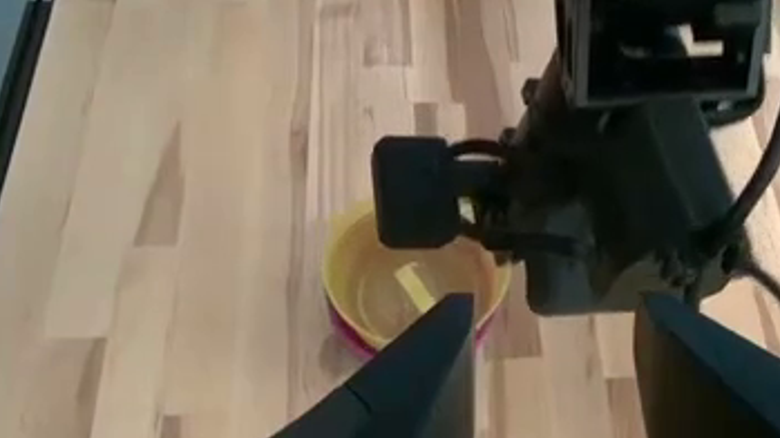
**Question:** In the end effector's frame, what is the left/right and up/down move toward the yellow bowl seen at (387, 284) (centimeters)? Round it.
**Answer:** Move the gripper 9 centimeters left and 19 centimeters down.

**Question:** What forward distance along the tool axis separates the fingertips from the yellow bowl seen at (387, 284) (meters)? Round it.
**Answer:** Approximately 0.38 meters.

